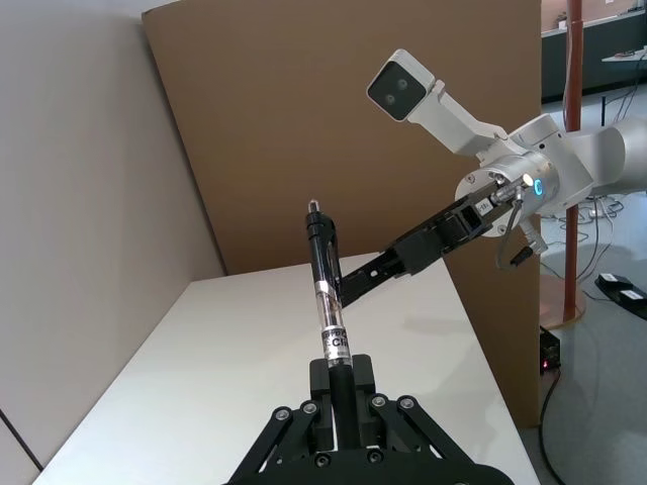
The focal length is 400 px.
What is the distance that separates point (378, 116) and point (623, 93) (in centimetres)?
281.9

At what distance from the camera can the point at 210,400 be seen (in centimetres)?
49.5

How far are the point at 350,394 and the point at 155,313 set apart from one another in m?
0.605

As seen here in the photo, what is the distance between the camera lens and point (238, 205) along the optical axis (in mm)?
856

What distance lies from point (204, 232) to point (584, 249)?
1.686 m

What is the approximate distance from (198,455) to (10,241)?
31.8 cm

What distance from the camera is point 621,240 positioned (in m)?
1.786

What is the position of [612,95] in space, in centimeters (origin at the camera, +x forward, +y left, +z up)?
(268.3, -195.5, 96.0)

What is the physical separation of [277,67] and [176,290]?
18.07 inches

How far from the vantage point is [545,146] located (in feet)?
1.223

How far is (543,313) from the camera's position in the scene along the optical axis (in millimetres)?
1380

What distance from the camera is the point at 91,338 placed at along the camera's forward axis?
0.542 m

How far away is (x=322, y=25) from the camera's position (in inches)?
26.90

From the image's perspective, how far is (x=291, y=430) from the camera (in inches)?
5.90

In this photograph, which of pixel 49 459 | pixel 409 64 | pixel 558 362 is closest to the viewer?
pixel 409 64

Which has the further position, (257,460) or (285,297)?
(285,297)

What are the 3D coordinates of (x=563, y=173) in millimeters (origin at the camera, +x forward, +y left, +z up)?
(368, -222, 59)

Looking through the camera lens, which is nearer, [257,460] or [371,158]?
[257,460]

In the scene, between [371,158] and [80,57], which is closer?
[80,57]

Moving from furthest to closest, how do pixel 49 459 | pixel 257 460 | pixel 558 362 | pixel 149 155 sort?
pixel 558 362
pixel 149 155
pixel 49 459
pixel 257 460

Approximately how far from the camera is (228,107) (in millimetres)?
770

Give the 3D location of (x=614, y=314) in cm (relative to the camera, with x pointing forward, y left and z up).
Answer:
(138.1, -101.3, -27.4)

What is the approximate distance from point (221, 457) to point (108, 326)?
28.1cm
